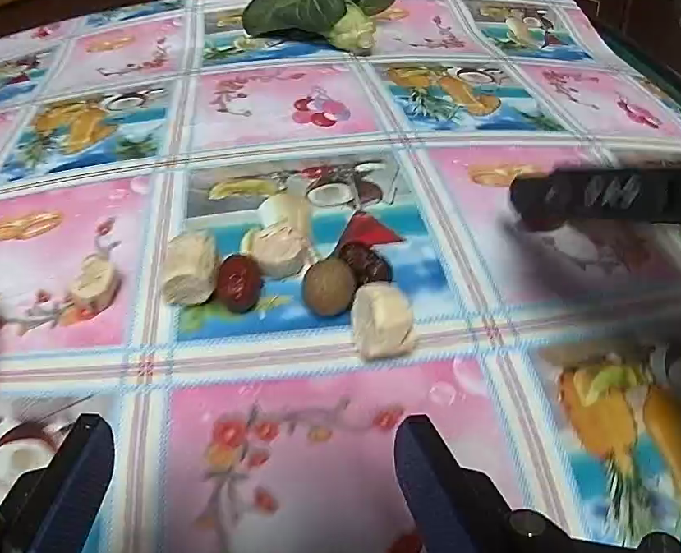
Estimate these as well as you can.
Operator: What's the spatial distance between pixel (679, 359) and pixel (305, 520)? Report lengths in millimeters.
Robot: ~183 millimeters
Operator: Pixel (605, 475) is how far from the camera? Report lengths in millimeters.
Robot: ~160 millimeters
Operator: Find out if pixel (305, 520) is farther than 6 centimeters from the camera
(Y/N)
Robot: Y
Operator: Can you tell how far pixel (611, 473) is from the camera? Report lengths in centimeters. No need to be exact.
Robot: ~16 centimeters
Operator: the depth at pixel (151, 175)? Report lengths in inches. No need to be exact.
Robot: ~11 inches
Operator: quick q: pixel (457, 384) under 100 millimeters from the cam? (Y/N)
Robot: N
